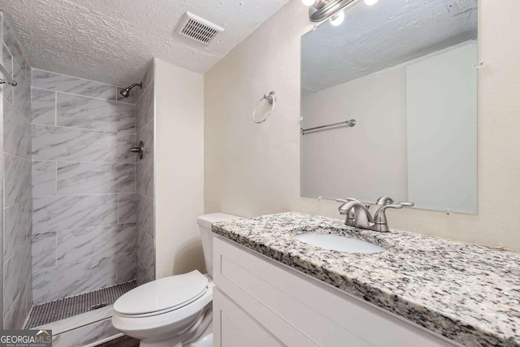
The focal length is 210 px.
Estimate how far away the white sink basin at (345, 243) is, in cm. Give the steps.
Edge pixels: (295, 236), (382, 251)
True size ≈ 32.4 cm
Apparent size = sqrt((382 - 295)^2 + (251 - 236)^2) = 88 px
Distance from the camera = focal length * true size / apparent size = 210 * 32.4 / 88 = 77.3 cm
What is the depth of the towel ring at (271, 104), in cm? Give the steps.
Edge pixels: (274, 91), (254, 122)
True size ≈ 22.2 cm
Apparent size = sqrt((274 - 254)^2 + (122 - 91)^2) = 37 px
Distance from the camera = focal length * true size / apparent size = 210 * 22.2 / 37 = 126.0 cm
